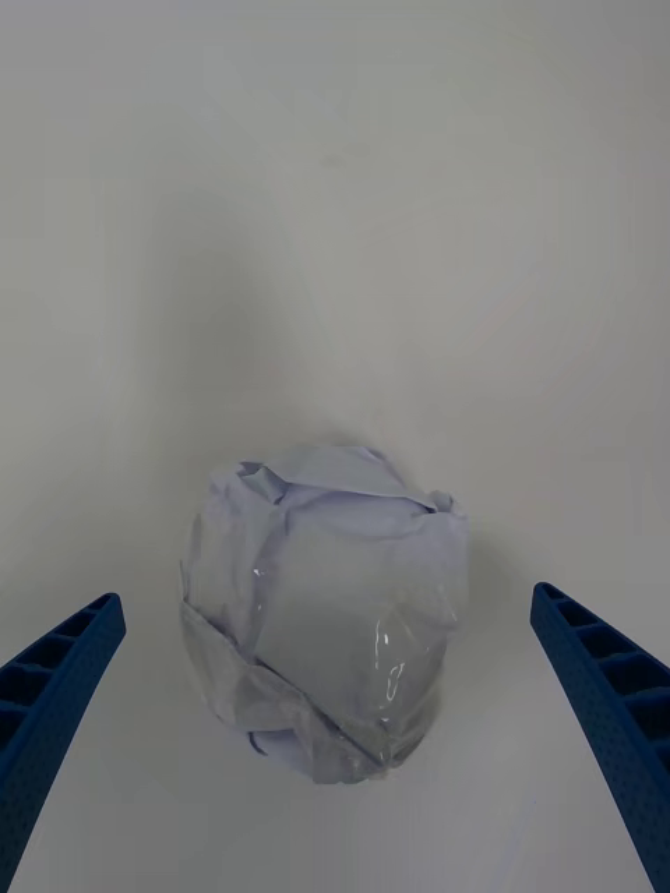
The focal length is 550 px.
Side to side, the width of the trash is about 6.3 centimeters.
